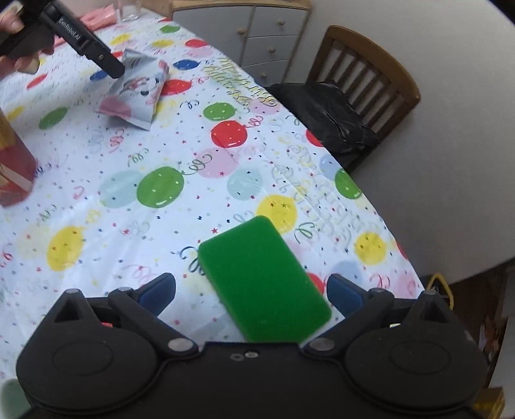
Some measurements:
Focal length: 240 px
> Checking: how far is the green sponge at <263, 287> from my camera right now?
Its depth is about 17.2 centimetres.
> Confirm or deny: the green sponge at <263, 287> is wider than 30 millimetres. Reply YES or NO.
YES
